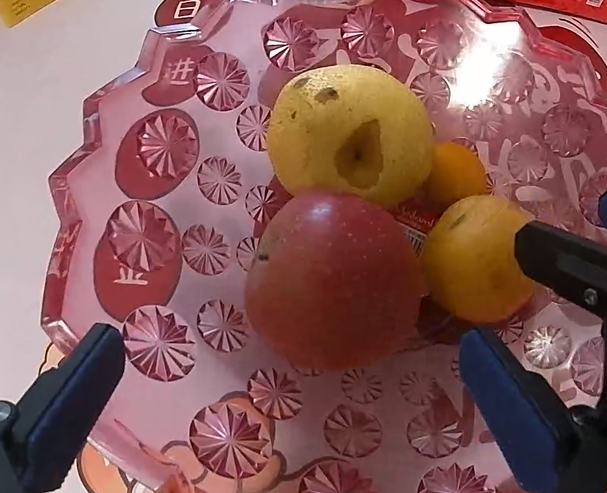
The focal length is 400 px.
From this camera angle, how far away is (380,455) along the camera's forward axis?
13.3cm

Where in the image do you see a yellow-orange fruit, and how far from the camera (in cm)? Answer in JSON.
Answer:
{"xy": [475, 260], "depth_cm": 14.3}

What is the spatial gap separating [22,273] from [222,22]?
175 mm

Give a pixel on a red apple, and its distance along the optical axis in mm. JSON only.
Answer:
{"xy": [329, 282], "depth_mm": 120}

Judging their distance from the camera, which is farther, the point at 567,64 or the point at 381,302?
the point at 567,64

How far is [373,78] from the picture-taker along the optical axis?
14.9 centimetres

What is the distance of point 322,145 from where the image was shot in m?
0.150

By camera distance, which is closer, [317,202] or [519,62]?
[317,202]

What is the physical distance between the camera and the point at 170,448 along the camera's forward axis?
0.350 feet

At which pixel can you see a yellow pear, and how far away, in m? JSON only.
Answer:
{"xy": [348, 136], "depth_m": 0.149}

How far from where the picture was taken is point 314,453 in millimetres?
129

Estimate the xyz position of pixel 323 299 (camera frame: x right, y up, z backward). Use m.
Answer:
(0.006, -0.016, -0.120)

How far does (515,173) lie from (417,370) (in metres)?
0.121

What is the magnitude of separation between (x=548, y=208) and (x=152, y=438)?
0.689ft

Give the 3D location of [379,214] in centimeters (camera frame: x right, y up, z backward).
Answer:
(2.6, 1.1, -13.4)

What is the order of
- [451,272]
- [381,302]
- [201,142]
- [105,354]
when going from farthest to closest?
[201,142], [451,272], [381,302], [105,354]

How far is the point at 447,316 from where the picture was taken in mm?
182

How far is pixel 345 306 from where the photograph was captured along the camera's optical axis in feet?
0.395

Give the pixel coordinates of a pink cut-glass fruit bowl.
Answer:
(134,178)

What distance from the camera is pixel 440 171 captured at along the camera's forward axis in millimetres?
180

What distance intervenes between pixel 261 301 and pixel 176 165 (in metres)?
0.078
